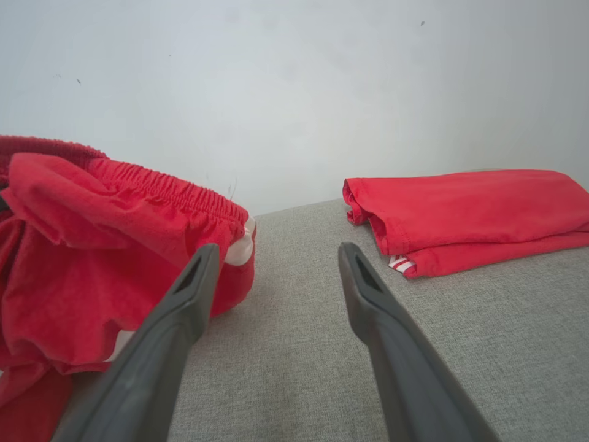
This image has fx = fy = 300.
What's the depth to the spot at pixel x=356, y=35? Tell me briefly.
It's 459 mm away.
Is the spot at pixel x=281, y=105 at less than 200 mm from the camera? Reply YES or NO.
NO
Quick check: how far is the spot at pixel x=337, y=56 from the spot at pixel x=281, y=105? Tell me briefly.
Somewhere around 114 mm.
